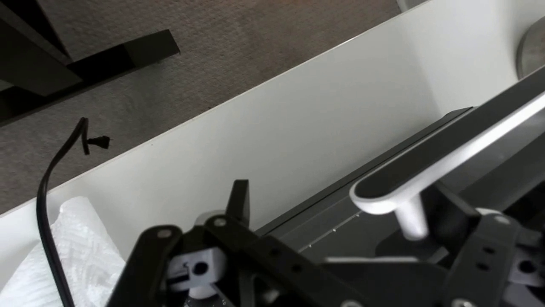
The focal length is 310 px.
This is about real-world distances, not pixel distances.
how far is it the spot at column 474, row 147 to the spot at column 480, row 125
1.3 centimetres.
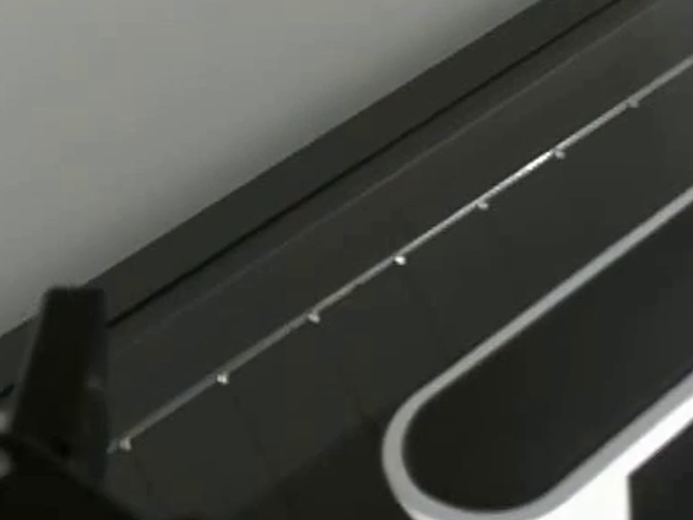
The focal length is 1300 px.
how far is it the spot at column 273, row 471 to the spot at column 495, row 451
8.1 centimetres.
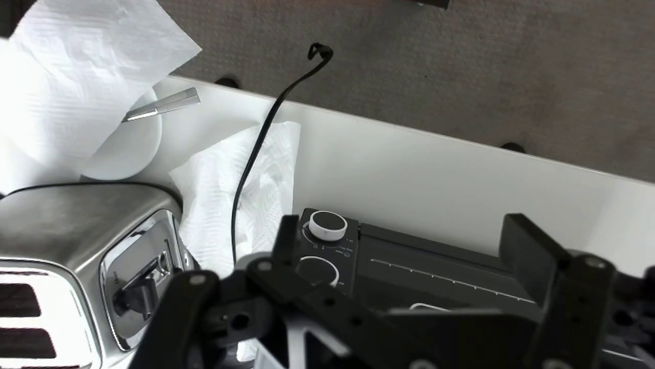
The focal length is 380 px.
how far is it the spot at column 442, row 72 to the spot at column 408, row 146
77.4 centimetres.
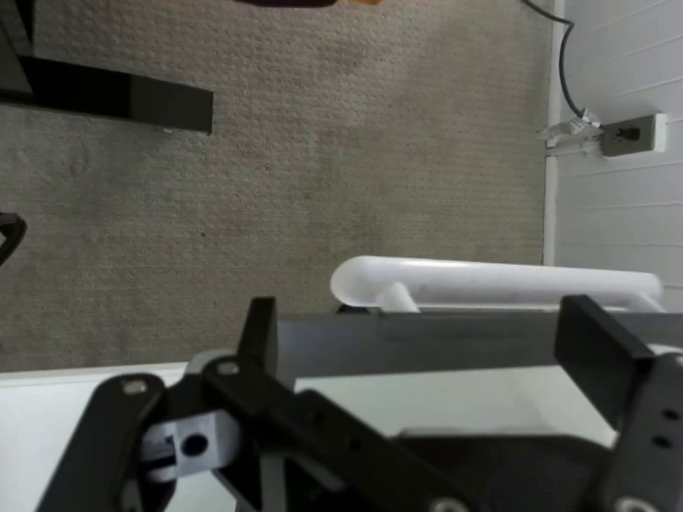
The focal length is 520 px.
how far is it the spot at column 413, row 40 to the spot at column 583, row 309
112.4 centimetres.
